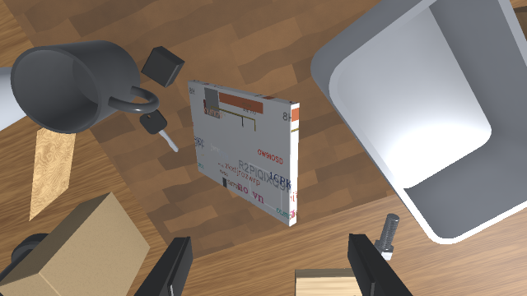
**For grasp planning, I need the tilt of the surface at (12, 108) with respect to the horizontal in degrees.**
Approx. 83 deg

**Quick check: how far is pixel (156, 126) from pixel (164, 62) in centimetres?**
Approx. 9 centimeters

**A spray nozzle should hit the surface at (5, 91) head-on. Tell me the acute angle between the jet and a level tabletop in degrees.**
Approx. 7 deg

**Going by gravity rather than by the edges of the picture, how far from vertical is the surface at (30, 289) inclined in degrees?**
Approx. 90 deg

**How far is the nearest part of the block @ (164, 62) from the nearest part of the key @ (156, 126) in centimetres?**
Approx. 4 centimeters

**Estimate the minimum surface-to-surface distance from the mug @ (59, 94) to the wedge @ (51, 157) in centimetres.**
Approx. 2 centimeters

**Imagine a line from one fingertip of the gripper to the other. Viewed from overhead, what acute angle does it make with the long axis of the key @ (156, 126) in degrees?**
Approx. 60 deg

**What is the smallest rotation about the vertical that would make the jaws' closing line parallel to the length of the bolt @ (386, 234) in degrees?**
Approx. 83 deg

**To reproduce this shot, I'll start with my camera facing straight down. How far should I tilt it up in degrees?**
Approx. 23 deg

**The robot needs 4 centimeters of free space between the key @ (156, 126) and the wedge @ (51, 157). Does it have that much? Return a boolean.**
True

